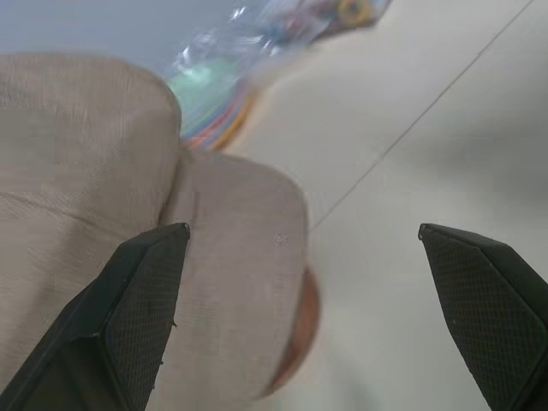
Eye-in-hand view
Question: For the spot at (x=357, y=376) and the spot at (x=355, y=204), whose distance to the camera is larger?
Answer: spot at (x=355, y=204)

Question: distance the spot at (x=355, y=204) and the spot at (x=346, y=361)
[millimetres]
Answer: 145

Question: Is the spot at (x=338, y=217) less than 750 mm out from the lens? True or false?
Answer: True.

